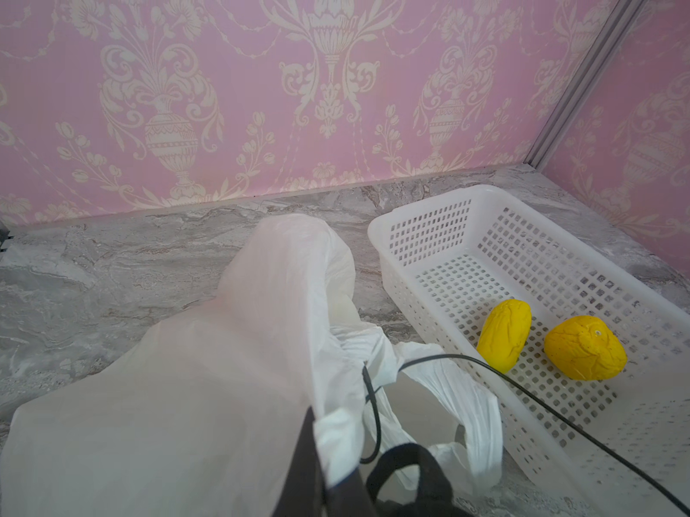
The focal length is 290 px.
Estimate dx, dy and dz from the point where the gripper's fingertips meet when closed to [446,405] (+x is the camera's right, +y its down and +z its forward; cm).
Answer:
(8.3, 5.3, 13.0)

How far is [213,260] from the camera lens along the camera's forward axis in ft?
1.508

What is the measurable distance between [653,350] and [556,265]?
0.130m

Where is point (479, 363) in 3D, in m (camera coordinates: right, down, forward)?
(0.124, 0.091, 0.283)

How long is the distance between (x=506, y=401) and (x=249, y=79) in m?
0.529

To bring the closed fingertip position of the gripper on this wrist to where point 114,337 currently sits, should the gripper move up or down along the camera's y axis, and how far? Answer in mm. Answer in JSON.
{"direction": "down", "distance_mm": 47}

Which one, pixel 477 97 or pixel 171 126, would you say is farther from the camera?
pixel 477 97

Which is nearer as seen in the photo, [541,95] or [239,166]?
[239,166]

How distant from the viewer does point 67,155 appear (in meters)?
0.436

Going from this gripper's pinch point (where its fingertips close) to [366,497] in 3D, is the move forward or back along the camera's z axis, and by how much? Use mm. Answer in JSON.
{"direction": "back", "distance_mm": 28}

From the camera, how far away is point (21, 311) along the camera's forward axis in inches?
14.19

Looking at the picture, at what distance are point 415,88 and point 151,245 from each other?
0.556 metres

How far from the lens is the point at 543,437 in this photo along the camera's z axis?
254 mm

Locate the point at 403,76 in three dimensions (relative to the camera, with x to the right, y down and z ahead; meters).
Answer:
(0.108, -0.321, 0.550)

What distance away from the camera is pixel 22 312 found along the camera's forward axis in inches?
14.15

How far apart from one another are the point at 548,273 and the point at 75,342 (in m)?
0.649

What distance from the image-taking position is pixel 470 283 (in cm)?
48.4

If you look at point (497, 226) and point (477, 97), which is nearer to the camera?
point (497, 226)

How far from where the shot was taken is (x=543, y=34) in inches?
23.48

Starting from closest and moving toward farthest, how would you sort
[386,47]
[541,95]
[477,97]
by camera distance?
[386,47] → [477,97] → [541,95]

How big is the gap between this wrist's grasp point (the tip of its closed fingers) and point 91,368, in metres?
0.384

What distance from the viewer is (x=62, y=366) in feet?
1.064

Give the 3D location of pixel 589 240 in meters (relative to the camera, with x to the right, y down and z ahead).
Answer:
(0.476, -0.034, 0.606)

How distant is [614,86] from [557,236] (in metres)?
0.482

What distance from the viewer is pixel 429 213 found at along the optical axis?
45.1cm

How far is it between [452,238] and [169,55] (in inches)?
20.26

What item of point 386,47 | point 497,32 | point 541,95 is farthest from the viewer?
point 541,95
